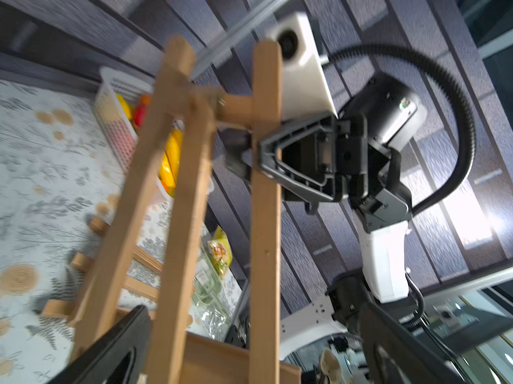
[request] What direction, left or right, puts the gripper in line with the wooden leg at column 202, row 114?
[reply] left
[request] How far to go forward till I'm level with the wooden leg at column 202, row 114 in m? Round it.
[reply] 0.10 metres
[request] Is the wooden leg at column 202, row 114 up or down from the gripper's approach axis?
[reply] up
